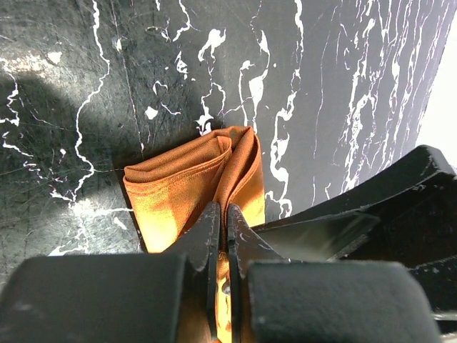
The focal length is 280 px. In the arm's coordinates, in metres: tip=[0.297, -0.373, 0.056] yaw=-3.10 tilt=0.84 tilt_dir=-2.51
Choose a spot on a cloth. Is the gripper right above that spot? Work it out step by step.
Cloth: pixel (216, 167)
Going straight down, the gripper lands at: (226, 210)
Gap right in the picture ≈ 0.009 m (as if seen from straight overhead; perspective puts the point's pixel left of the landing spot)
Gap up in the picture ≈ 0.017 m
Picture right, in the arm's axes = (cos(yaw), sin(yaw)) = (cos(-3.10), sin(-3.10)) = (-0.999, -0.042)
Picture up, in the arm's axes = (-sin(yaw), cos(yaw)) = (0.042, -0.999)
Move = gap right · picture right + gap up · picture up = 0.009 · (-0.999, -0.042) + 0.017 · (0.042, -0.999) = (-0.008, -0.017) m
Target = tip + move = (0.297, -0.373) + (-0.008, -0.017) = (0.289, -0.390) m
Distance to move = √((-0.008)² + (-0.017)²) = 0.019 m
Lined up (within 0.02 m)? 0.019 < 0.02, so yes
